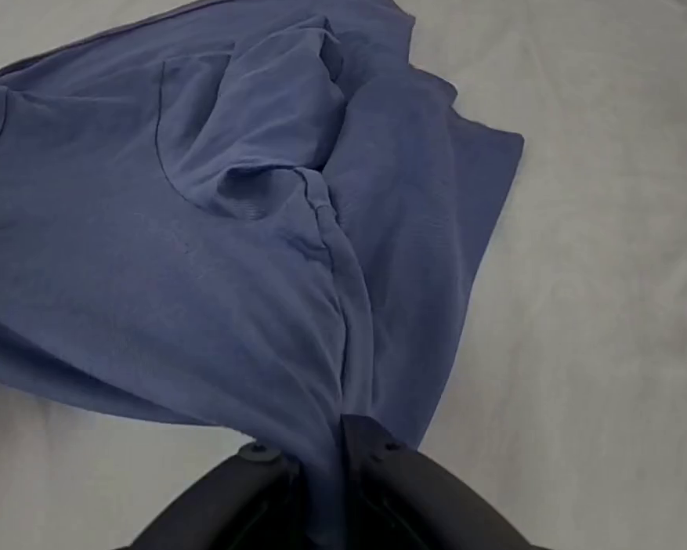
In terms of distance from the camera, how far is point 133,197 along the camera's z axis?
216 mm

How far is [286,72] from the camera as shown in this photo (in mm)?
252

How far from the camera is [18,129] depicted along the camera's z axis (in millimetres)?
239

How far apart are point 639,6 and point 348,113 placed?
0.523 m

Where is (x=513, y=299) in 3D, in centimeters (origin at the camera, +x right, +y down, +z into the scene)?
(8.6, 1.4, 21.7)

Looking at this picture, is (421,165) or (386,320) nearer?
(386,320)

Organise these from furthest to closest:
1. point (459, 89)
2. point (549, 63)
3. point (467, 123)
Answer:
point (549, 63) → point (459, 89) → point (467, 123)

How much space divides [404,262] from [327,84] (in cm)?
12.3

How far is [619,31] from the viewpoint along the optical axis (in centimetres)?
38.9

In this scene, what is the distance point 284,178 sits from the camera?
0.696 ft

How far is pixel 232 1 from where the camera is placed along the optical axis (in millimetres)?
350

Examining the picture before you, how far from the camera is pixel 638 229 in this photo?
0.797 ft

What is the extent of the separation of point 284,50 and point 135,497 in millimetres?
272

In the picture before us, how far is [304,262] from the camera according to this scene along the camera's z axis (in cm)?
18.6

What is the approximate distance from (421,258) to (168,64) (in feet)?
0.753

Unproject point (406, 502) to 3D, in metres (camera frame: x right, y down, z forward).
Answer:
(0.011, 0.040, 0.072)

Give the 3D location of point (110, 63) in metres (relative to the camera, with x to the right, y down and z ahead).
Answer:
(-0.182, -0.161, 0.290)

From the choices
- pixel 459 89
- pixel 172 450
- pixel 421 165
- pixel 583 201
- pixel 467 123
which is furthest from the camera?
pixel 459 89

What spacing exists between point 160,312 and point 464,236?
154 mm

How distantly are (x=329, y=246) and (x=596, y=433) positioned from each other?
15.1cm

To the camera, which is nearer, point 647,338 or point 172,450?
point 172,450

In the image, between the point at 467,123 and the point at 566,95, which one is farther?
the point at 566,95

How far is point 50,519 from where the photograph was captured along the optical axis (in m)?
0.150
